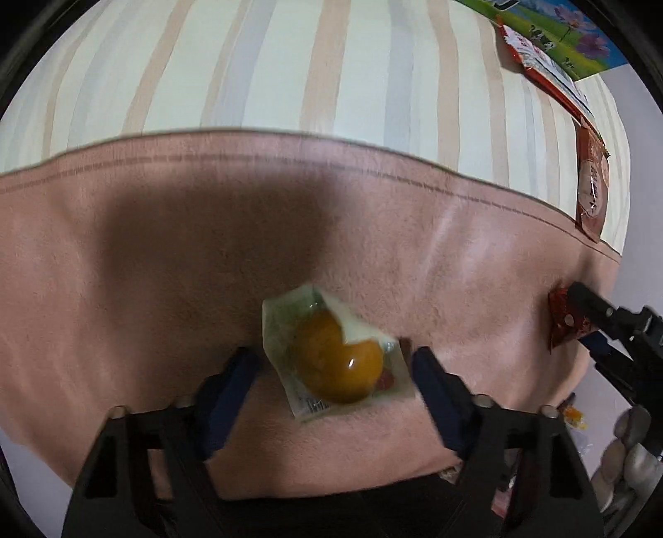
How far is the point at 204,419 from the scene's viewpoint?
6.3cm

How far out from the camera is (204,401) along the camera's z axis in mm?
70

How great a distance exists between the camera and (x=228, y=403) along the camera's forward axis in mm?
78

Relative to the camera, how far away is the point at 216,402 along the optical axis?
0.231 feet

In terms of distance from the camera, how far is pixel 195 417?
64 mm

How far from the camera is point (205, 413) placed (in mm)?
65
